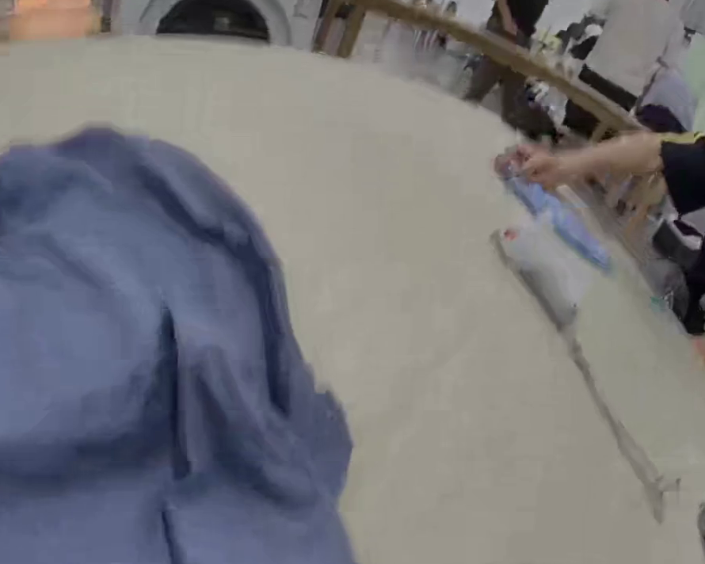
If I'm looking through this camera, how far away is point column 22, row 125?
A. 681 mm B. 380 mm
B
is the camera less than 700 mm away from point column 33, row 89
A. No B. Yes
B
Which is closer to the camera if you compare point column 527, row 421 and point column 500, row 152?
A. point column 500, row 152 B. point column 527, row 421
B
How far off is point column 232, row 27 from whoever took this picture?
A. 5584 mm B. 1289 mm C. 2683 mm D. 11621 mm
B
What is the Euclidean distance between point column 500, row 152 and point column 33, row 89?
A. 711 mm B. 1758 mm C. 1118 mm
A
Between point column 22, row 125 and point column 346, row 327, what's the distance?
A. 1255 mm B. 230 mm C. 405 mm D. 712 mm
C
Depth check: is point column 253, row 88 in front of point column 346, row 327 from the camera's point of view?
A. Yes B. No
B
